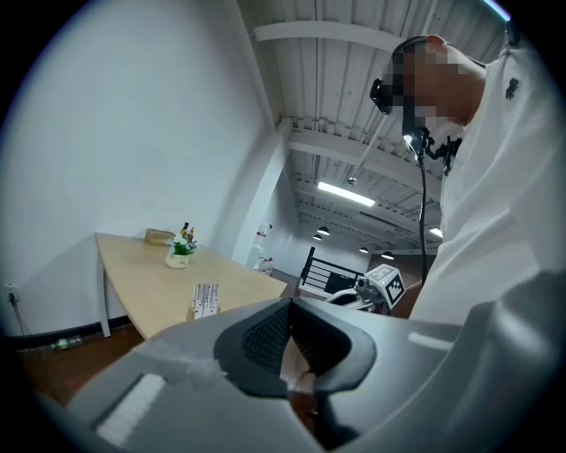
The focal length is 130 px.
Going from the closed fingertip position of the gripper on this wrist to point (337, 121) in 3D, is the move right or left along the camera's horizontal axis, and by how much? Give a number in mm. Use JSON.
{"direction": "right", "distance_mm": 745}

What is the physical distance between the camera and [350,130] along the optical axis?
5.410 ft

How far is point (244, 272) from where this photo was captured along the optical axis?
1026mm

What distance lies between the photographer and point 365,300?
0.262 metres

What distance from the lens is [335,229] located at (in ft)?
15.587

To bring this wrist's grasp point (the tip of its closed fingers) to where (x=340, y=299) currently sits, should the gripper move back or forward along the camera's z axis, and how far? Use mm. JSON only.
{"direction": "forward", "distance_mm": 191}

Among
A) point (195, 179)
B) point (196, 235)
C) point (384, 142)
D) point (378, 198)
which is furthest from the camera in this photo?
point (378, 198)

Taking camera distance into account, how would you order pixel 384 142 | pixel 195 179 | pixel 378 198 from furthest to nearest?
1. pixel 378 198
2. pixel 384 142
3. pixel 195 179

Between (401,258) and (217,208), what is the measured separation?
20.520 feet

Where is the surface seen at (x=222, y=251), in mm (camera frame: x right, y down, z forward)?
(-800, 304, 1573)

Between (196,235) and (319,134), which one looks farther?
(319,134)

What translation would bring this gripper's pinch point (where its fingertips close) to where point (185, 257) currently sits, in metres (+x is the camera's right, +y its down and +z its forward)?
(-0.555, 0.106, 0.507)

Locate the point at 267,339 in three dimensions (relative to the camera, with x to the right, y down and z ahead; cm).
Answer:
(-1.1, 6.8, 6.7)

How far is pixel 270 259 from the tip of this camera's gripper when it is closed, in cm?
364.7

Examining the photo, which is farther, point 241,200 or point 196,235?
point 241,200

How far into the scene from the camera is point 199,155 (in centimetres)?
93.2

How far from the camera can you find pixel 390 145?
153.9cm

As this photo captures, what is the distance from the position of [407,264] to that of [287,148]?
5634 mm

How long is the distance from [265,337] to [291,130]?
2515mm

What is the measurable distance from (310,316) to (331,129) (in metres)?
2.473

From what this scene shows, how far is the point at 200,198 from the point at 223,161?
0.450m

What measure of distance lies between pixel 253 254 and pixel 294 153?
227.3cm

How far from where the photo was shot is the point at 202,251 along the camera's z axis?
42.57 inches

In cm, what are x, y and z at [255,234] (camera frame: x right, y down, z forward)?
(-47.5, 11.2, 201.2)

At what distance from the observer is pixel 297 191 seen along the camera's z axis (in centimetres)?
420.0

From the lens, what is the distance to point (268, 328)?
69 millimetres

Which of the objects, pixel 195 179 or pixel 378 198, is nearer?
pixel 195 179
